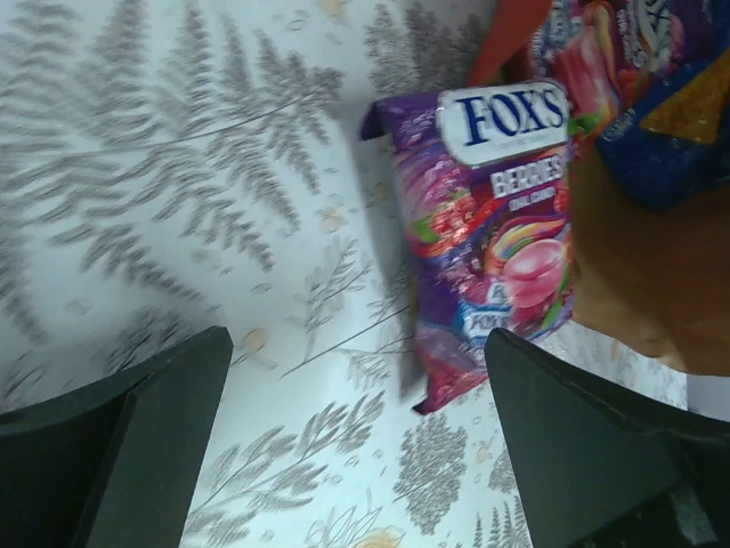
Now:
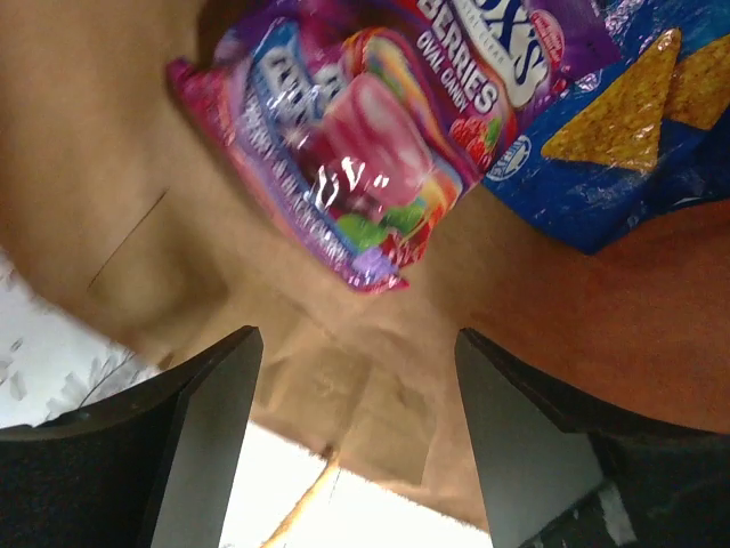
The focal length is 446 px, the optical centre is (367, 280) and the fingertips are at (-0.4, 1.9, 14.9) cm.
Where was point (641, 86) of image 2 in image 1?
[713, 79]
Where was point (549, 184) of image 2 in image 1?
[639, 150]
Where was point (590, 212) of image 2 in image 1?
[662, 177]
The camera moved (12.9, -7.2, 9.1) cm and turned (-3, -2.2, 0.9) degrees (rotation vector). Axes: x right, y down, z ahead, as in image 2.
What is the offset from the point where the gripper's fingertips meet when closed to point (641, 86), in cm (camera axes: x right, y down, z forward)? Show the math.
Match in image 1: (713, 79)
Lens distortion: small
Corrected for the turn = (713, 79) rotated by (3, 2.2, -0.9) degrees = (747, 37)
Parallax in x = 747 − 641 = 106 px
Pixels from centre = 747 − 367 = 380 px
Depth = (focal length × move right − pixels from centre × move ahead) ÷ parallax = (446 × 12.9 − 380 × 9.1) ÷ 106 = (5753.4 − 3458) ÷ 106 = 2295.4 ÷ 106 = 21.7 cm
Right of the camera ≈ 13.6 cm
Down from the camera ≈ -9.6 cm
Offset = (right, down, depth) − fingertips = (13.6, -9.6, 21.7) − (-0.4, 1.9, 14.9) = (14.0, -11.5, 6.8) cm
Would the fingertips close on that exact spot? no
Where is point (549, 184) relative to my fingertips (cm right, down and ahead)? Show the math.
Match in image 1: (639, 150)
Lens distortion: small
Corrected for the turn = (639, 150) rotated by (3, 2.2, -0.9) degrees = (666, 116)
Parallax in x = 666 − 549 = 117 px
Pixels from centre = 666 − 367 = 299 px
Depth = (focal length × move right − pixels from centre × move ahead) ÷ parallax = (446 × 12.9 − 299 × 9.1) ÷ 117 = (5753.4 − 2720.9) ÷ 117 = 3032.5 ÷ 117 = 25.9 cm
Right of the camera = (x − centre x) × depth ÷ focal length = (549 − 367) × 25.9 ÷ 446 = 10.6 cm
Down from the camera = (y − centre y) × depth ÷ focal length = (184 − 280) × 25.9 ÷ 446 = -5.6 cm
Offset = (right, down, depth) − fingertips = (10.6, -5.6, 25.9) − (-0.4, 1.9, 14.9) = (11.0, -7.5, 11.0) cm
Would the fingertips close on that exact spot? no
